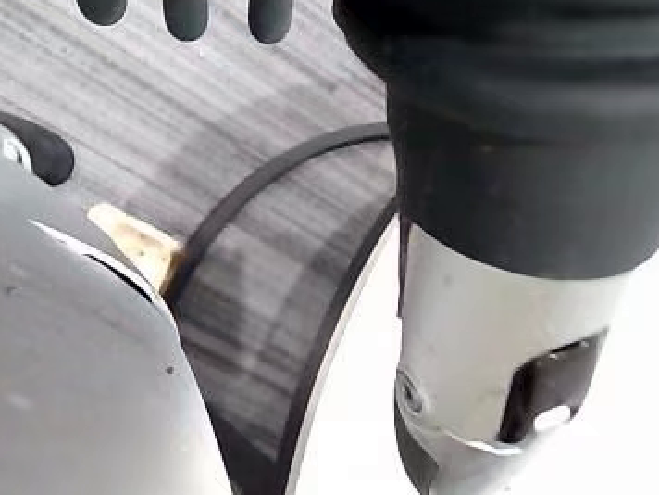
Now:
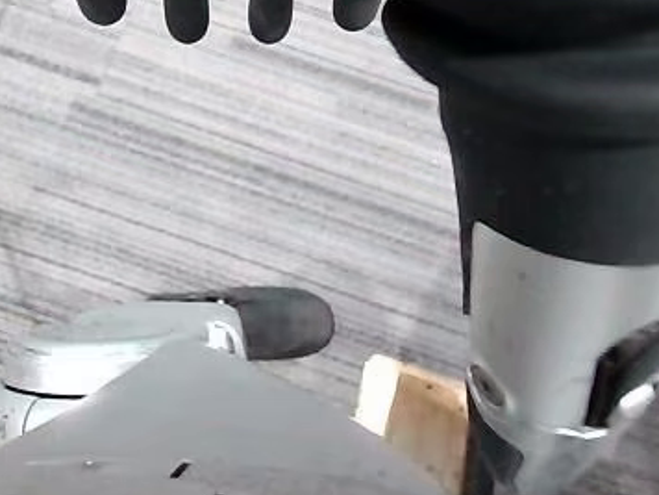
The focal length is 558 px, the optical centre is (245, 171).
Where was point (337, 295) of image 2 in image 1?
[81, 147]
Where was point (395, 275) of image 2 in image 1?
[138, 141]
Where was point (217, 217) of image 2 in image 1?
out of view
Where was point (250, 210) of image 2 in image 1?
[14, 51]
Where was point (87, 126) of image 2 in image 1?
out of view
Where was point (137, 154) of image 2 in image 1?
out of view
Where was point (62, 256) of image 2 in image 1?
out of view
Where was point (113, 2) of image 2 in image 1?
on the gripper
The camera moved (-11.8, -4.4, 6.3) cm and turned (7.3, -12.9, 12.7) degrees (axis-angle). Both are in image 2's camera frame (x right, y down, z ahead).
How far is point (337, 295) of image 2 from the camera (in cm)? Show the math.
Match in image 1: (81, 147)
Lens distortion: small
With the camera's turn undone = (81, 147) rotated by (-7.3, 12.9, -12.7) degrees = (216, 239)
Disparity in x = 216 - 337 = -121 px
Pixels from centre = 216 - 245 = -29 px
Depth = (focal length × move right - pixels from centre × move ahead) / disparity = (558 × (-11.8) - (-29) × 6.3) / (-121) = (-6584.4 - (-182.7)) / (-121) = -6401.7 / (-121) = 52.9 cm
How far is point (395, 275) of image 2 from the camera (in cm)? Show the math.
Match in image 1: (138, 141)
Lens distortion: small
With the camera's turn undone = (138, 141) rotated by (-7.3, 12.9, -12.7) degrees = (268, 222)
Disparity in x = 268 - 395 = -127 px
Pixels from centre = 268 - 245 = 23 px
Depth = (focal length × move right - pixels from centre × move ahead) / disparity = (558 × (-11.8) - 23 × 6.3) / (-127) = (-6584.4 - 144.9) / (-127) = -6729.3 / (-127) = 53.0 cm
